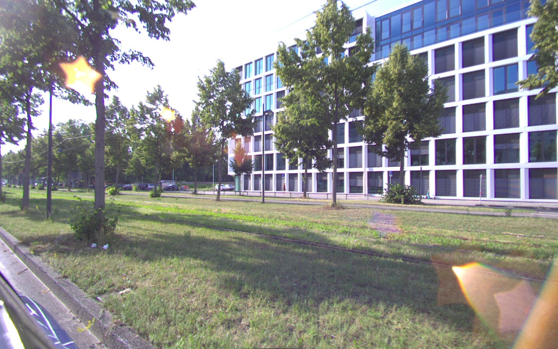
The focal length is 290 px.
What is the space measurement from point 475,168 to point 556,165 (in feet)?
20.3

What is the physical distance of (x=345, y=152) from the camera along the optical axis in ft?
133

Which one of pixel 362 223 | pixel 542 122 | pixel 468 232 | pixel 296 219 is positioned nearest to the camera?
pixel 468 232

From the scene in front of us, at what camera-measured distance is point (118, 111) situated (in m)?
34.7

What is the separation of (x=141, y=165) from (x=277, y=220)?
151ft

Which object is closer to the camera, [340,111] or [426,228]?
[426,228]

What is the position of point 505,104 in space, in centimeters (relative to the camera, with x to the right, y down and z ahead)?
(2320, -677, 2916)

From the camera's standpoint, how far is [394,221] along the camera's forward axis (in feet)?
35.2

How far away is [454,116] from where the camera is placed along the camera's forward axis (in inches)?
1262

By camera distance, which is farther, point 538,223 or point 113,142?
point 113,142

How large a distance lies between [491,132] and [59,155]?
57.6 m

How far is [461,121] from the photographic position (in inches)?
1237

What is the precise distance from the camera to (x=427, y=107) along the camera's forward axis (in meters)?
21.4

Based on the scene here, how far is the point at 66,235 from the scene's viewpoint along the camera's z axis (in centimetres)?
716

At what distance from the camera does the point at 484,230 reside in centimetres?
866

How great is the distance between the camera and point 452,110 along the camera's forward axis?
32.3 metres

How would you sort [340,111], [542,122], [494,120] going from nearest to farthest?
[340,111] < [542,122] < [494,120]

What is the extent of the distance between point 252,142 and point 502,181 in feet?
120

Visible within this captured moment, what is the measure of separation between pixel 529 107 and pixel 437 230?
29.0 meters

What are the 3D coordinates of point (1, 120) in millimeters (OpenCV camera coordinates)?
(-18500, -3517, 19665)

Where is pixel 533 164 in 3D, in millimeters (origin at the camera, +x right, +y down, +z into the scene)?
(24462, -832, 27438)

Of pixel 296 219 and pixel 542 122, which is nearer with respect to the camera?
pixel 296 219

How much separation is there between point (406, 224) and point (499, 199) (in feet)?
87.4
